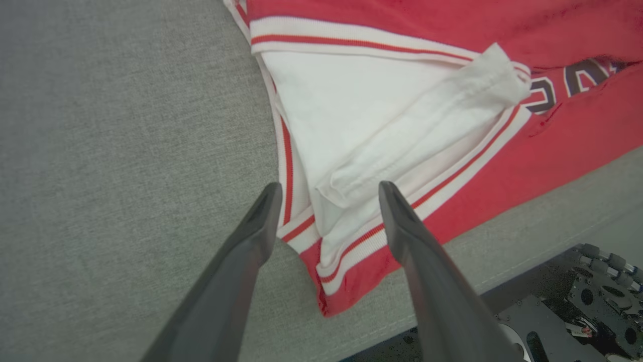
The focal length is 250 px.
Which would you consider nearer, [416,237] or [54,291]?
[416,237]

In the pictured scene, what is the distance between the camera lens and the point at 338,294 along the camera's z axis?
0.423 ft

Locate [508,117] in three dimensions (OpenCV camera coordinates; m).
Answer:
(0.119, -0.035, 0.152)

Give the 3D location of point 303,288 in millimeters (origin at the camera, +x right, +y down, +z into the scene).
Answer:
(-9, 61, 129)

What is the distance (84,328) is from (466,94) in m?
0.24

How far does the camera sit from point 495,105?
5.75 inches

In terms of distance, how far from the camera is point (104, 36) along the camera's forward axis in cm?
12.8

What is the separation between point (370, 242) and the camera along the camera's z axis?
135 millimetres

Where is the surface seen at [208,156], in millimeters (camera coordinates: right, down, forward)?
(-58, -9, 127)

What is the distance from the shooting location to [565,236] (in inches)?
6.38

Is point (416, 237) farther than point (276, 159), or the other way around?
point (276, 159)

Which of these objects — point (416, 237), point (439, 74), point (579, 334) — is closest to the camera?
point (416, 237)

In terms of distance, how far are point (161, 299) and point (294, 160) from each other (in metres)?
0.10

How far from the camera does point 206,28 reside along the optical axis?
5.35 inches

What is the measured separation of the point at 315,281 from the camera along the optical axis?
0.13m

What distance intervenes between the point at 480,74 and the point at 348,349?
177 mm

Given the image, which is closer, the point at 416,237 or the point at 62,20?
the point at 416,237

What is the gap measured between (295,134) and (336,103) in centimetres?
3.1

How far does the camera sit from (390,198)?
0.316 feet

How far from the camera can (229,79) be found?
13.3 centimetres

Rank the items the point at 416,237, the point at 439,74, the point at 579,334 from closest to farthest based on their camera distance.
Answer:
1. the point at 416,237
2. the point at 439,74
3. the point at 579,334
